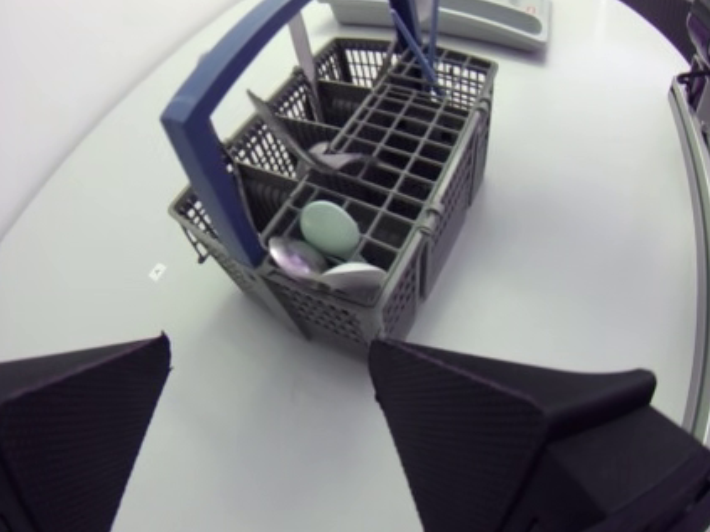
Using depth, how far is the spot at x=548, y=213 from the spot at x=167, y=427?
about 37.3 cm

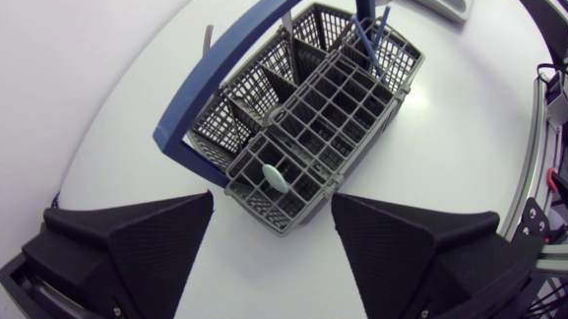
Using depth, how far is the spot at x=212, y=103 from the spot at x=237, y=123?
about 5.4 cm

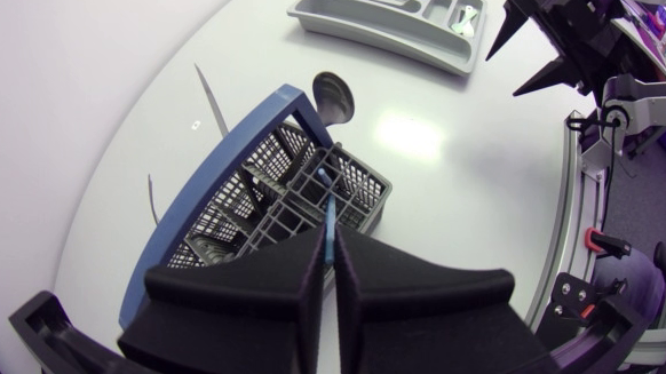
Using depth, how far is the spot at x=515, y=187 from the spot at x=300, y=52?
about 43.6 cm

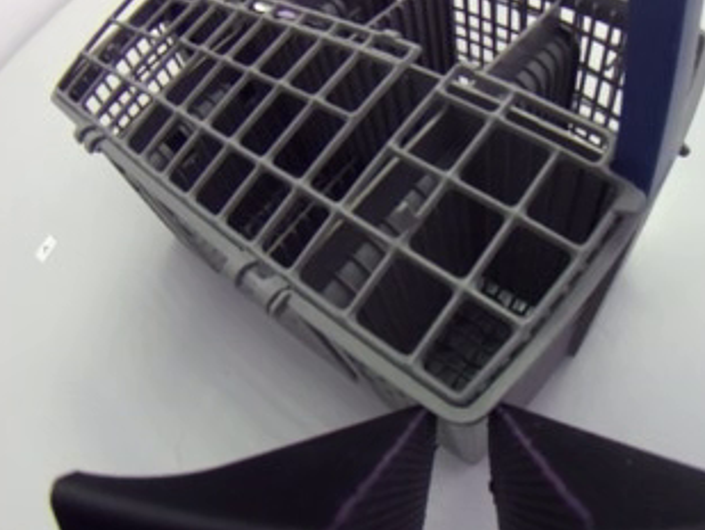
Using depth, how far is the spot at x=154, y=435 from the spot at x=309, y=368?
about 8.9 cm

